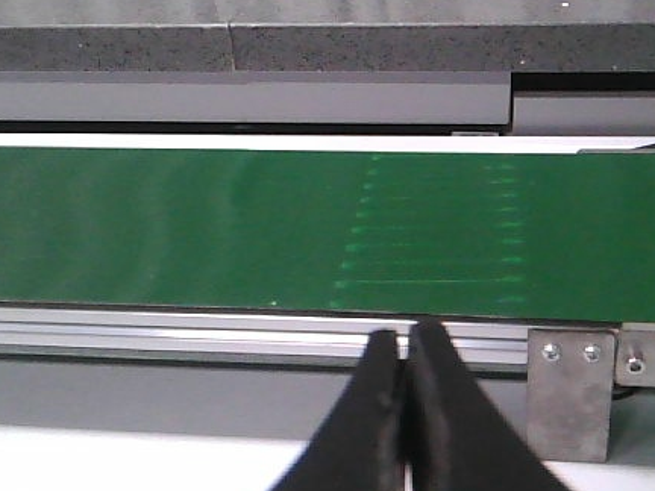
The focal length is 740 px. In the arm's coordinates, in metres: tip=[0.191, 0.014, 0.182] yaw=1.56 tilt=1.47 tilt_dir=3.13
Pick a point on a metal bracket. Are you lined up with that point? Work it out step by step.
Metal bracket: pixel (572, 362)
Where the gripper would land, going straight down: below the picture
Gap right in the picture ≈ 0.060 m
Gap up in the picture ≈ 0.142 m
Picture right, in the arm's axes = (cos(yaw), sin(yaw)) = (cos(1.56), sin(1.56)) = (0.011, 1.000)
Picture up, in the arm's axes = (-sin(yaw), cos(yaw)) = (-1.000, 0.011)
Move = gap right × picture right + gap up × picture up = 0.060 × (0.011, 1.000) + 0.142 × (-1.000, 0.011) = (-0.141, 0.062) m
Target = tip + move = (0.191, 0.014) + (-0.141, 0.062) = (0.050, 0.076) m
Length of the move = √((-0.141)² + 0.062²) = 0.154 m
Lined up (within 0.02 m)? 0.154 ≥ 0.02, so no
